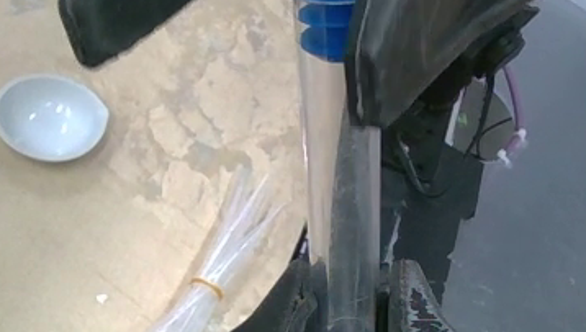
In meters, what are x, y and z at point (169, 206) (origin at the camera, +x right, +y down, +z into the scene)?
(-0.079, 0.027, 0.485)

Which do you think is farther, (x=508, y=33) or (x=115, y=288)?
(x=508, y=33)

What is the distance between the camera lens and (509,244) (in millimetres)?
561

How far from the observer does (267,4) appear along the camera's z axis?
0.614m

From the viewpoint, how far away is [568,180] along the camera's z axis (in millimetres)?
626

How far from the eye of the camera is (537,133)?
2.108ft

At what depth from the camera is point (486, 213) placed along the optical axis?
1.865 ft

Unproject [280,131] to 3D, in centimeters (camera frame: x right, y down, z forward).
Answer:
(-0.7, -2.6, 54.8)

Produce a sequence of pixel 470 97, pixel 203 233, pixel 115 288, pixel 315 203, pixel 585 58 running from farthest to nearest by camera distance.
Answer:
pixel 585 58 > pixel 470 97 > pixel 203 233 > pixel 115 288 > pixel 315 203

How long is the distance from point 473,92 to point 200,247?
0.974ft

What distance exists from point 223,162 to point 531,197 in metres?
0.272

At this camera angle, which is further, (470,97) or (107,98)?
(470,97)

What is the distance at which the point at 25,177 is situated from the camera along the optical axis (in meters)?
0.462

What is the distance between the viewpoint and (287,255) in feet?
1.626

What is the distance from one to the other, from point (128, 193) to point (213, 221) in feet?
0.189

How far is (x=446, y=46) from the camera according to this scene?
0.343 ft

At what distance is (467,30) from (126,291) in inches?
14.66

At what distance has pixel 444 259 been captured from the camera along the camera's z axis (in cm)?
52.8

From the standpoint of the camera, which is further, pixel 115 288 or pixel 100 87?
pixel 100 87

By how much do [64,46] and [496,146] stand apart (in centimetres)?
35.6

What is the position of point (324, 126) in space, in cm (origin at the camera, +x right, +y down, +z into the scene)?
(0.5, -0.6, 10.5)

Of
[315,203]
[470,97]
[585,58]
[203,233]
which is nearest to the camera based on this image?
[315,203]
